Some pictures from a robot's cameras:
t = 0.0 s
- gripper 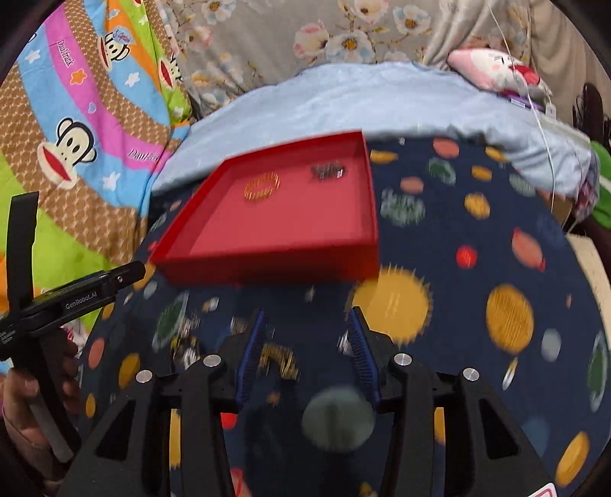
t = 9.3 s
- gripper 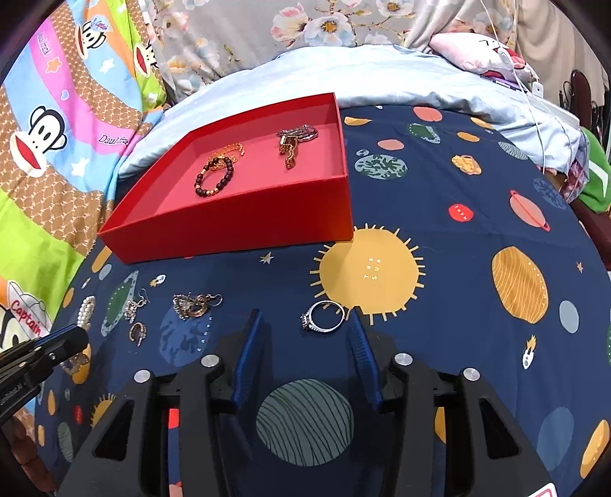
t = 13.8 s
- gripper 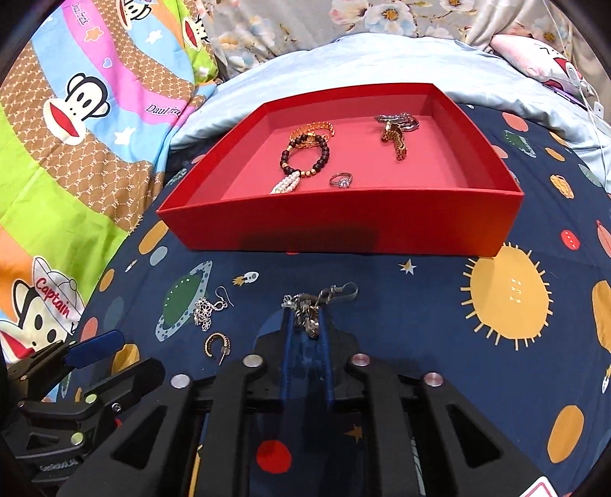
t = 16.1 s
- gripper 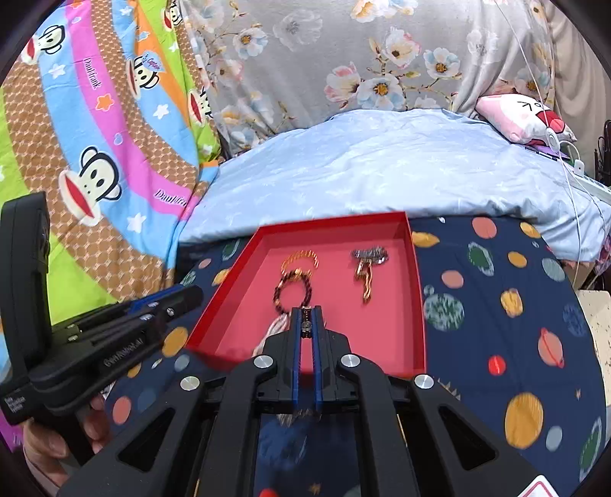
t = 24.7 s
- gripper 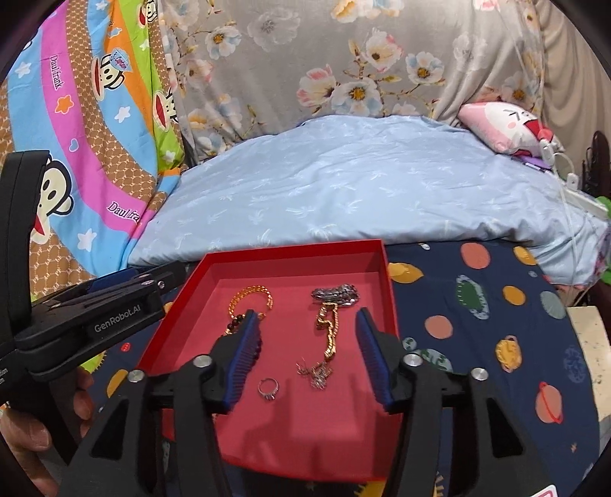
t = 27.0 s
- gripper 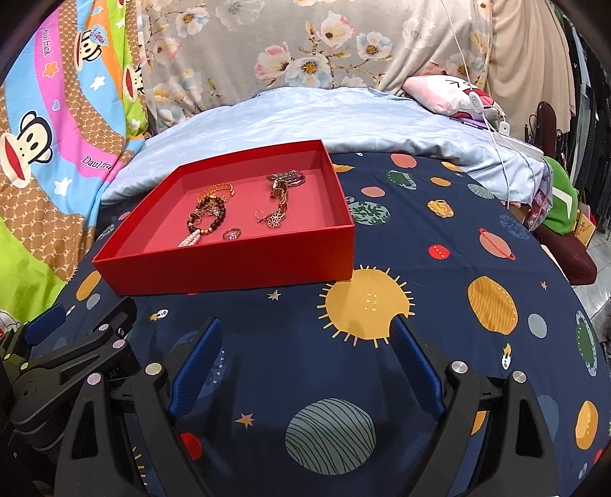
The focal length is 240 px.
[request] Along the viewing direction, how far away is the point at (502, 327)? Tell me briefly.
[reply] The depth is 129 mm.
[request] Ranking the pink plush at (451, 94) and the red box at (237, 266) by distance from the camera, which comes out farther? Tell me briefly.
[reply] the pink plush
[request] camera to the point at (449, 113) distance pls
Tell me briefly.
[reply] Looks like 659 mm.
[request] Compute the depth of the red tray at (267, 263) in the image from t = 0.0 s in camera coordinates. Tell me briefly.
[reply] 195 mm, roughly.
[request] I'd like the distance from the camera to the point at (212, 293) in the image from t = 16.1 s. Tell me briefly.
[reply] Maybe 374 mm.
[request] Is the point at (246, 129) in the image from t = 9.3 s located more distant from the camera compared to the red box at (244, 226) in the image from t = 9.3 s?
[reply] yes
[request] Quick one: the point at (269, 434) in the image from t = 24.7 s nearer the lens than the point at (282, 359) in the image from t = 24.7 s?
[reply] yes
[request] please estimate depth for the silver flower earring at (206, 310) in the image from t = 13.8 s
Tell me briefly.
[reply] 153 mm or so.
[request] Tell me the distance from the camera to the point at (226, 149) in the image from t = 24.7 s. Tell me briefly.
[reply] I'd say 1047 mm.
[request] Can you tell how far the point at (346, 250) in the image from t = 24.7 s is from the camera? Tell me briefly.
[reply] About 281 mm from the camera.
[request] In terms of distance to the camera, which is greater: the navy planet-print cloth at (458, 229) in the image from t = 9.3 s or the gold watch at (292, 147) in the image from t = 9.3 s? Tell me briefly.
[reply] The more distant is the gold watch.
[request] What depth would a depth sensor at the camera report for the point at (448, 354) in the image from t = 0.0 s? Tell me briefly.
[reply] 138 mm.
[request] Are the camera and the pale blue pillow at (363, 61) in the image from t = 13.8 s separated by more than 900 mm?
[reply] no
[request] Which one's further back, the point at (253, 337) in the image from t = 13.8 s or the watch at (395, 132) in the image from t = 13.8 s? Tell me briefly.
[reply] The watch at (395, 132) in the image from t = 13.8 s.
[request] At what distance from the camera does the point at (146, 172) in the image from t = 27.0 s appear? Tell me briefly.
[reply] About 391 mm.
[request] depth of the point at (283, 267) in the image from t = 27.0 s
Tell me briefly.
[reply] Its depth is about 169 mm.
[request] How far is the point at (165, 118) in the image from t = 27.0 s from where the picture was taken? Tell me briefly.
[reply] About 903 mm from the camera.
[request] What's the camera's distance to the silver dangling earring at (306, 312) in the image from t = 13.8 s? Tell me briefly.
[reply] Its depth is about 128 mm.
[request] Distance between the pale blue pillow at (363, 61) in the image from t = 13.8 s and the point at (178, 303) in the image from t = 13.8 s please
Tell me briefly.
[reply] About 646 mm.
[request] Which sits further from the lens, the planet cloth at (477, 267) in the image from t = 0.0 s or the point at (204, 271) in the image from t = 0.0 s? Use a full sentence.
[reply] The point at (204, 271) in the image from t = 0.0 s is deeper.
